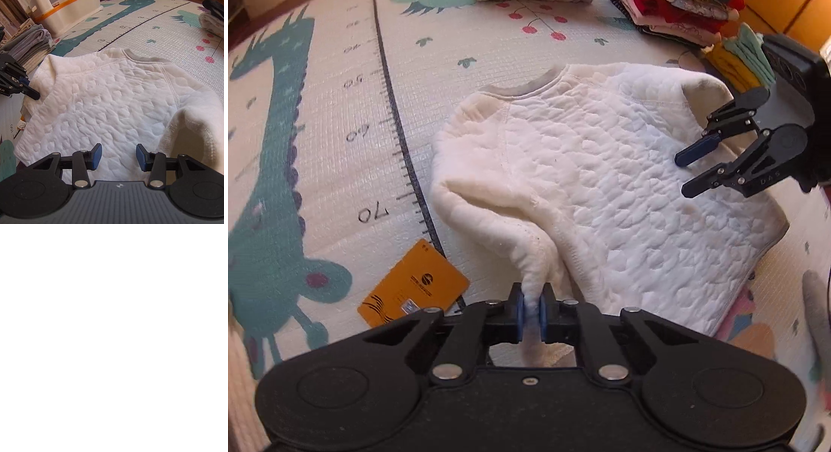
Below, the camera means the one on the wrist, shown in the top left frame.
Taking depth into account, what's the distance between the white bin seen at (65,19) and point (213,54), in millimeters?

663

What's the range from the camera to the white bin seen at (65,19), in millimeters?

501

How far is point (112,78) from where the picture was taken, in millimeters?

237

Looking at this photo, what's the depth of point (108,40), in millimeters?

340

Is point (213,54) nearer the camera than point (121,131), or is it the reverse?

point (121,131)

